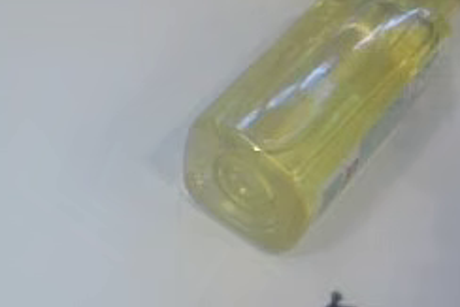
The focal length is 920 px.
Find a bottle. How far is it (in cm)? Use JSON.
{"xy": [276, 147], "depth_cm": 37.0}
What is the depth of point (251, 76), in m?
0.40
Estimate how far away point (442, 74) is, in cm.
46.6
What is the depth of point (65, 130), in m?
0.44
